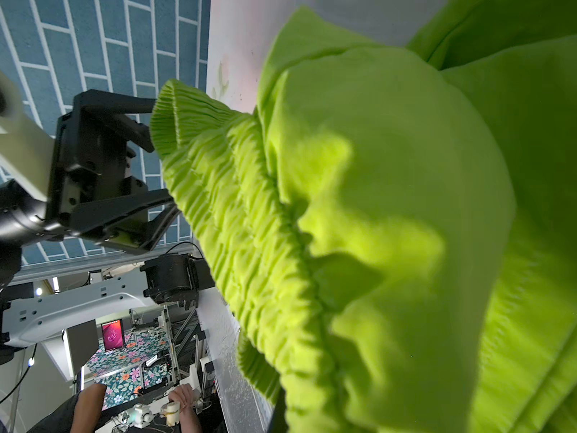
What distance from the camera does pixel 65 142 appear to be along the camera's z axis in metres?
0.191

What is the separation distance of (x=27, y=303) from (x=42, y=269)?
0.413 meters

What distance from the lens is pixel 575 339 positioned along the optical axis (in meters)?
0.085

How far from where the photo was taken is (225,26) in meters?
0.403

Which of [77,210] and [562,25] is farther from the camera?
[77,210]

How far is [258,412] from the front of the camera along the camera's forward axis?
46.9 cm

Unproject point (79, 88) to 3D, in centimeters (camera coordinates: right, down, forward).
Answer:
(-40.2, -23.1, 51.0)

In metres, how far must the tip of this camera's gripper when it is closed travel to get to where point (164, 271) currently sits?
0.435

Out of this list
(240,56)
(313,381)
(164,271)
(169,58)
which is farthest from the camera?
(169,58)

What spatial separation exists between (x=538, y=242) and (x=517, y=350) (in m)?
0.043

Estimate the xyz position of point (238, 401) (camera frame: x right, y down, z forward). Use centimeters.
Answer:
(-12.1, 42.6, 59.5)

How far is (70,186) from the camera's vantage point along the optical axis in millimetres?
180

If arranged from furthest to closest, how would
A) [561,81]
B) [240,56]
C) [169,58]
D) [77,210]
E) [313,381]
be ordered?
[169,58], [240,56], [77,210], [561,81], [313,381]

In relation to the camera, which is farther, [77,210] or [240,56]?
[240,56]

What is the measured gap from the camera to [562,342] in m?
0.086

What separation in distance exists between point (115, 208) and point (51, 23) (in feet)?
1.571

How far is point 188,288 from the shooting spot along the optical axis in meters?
0.487

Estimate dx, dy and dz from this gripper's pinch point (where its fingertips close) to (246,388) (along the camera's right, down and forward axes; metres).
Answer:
(-0.093, 0.294, 0.430)

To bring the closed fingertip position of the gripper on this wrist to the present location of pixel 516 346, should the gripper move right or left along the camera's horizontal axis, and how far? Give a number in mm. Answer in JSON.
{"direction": "right", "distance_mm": 91}

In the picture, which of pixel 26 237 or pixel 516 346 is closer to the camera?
pixel 516 346

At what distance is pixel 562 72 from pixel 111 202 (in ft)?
0.774

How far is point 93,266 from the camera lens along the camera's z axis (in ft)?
2.400

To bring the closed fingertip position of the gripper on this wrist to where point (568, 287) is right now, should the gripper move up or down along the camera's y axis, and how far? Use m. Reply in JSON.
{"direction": "up", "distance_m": 0.028}

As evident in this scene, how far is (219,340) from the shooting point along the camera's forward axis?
0.690 meters

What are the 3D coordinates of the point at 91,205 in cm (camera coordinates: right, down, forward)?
(-12.7, -0.6, 16.8)

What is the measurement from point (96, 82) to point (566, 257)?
2.277 ft

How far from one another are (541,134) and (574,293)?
5.9 cm
